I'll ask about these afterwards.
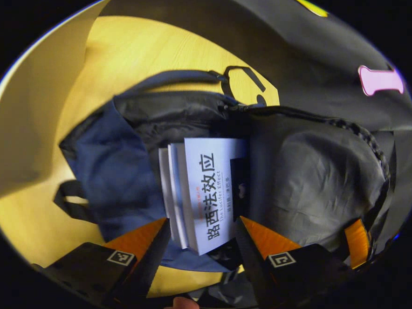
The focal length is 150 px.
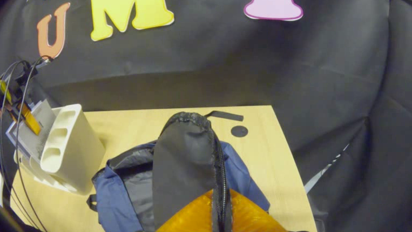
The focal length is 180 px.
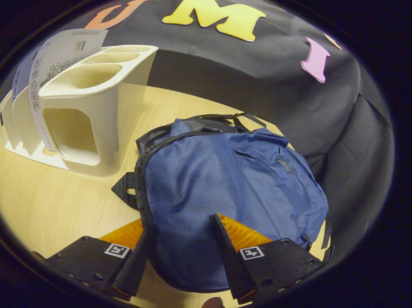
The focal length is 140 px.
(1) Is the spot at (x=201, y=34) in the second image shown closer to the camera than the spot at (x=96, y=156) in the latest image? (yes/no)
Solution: No
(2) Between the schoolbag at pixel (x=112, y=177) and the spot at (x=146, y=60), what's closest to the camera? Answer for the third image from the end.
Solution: The schoolbag at pixel (x=112, y=177)
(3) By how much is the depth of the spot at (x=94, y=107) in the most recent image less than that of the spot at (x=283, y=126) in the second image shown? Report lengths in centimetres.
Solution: 56.1 centimeters
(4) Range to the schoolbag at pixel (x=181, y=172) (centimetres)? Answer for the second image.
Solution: 17.1 centimeters
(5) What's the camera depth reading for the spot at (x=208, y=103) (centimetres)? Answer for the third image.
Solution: 54.8 centimeters
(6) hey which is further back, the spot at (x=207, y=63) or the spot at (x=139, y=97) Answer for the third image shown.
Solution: The spot at (x=207, y=63)
